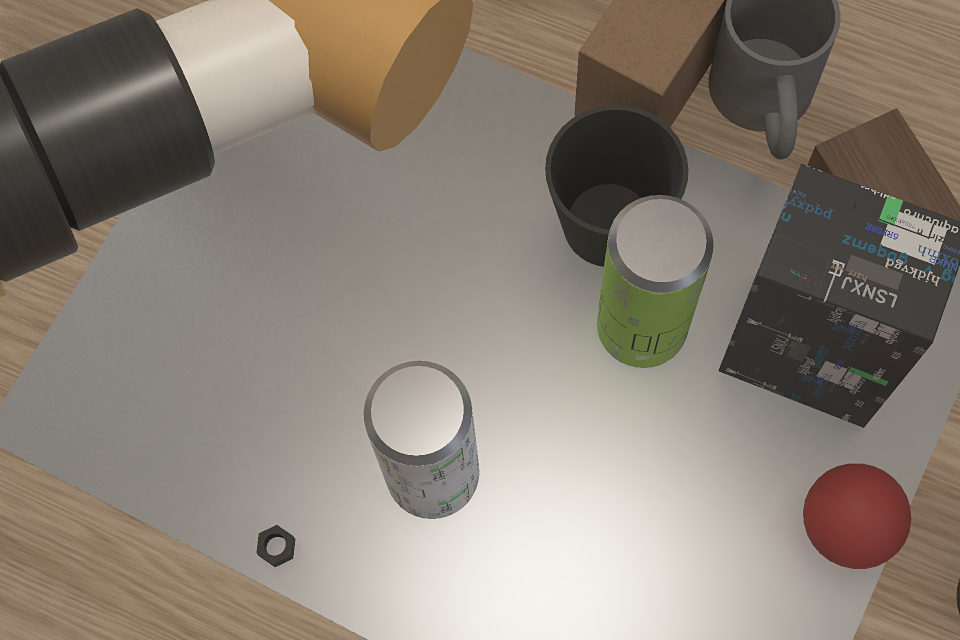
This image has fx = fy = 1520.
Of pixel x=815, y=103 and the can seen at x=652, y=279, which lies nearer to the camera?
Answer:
can seen at x=652, y=279
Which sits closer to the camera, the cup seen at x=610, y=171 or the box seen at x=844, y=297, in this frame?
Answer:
box
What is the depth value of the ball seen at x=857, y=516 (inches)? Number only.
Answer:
31.2
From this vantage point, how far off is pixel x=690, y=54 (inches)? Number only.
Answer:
33.8
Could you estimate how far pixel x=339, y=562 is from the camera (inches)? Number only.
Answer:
33.3
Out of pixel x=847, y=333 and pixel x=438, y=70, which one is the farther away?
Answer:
pixel x=847, y=333
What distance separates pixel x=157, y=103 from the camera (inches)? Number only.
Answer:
21.9
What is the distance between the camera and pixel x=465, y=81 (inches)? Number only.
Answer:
37.1
